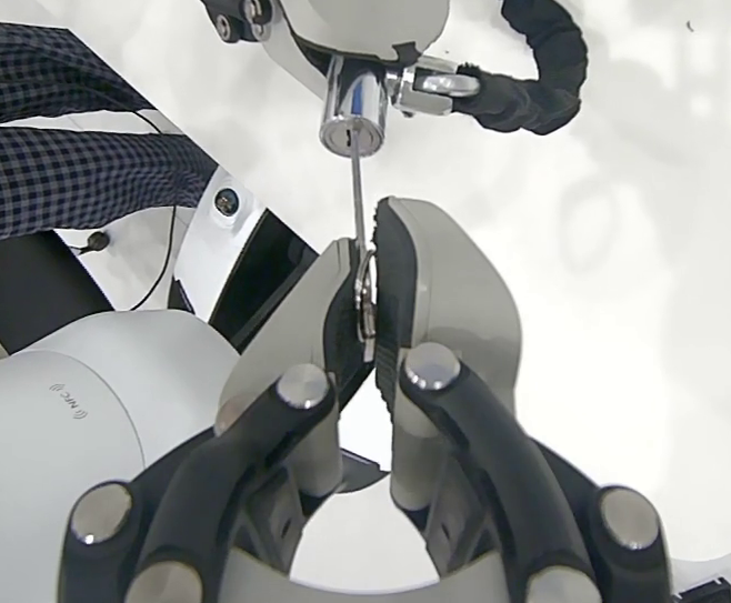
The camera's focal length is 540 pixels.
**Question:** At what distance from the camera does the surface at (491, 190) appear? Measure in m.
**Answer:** 0.423

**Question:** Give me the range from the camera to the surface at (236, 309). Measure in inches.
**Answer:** 38.2

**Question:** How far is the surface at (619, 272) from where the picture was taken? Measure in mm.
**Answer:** 400

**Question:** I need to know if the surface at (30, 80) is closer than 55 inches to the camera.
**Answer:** Yes

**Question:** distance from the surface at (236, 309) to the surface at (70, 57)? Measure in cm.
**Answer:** 52.8

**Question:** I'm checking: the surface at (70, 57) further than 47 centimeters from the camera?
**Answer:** Yes

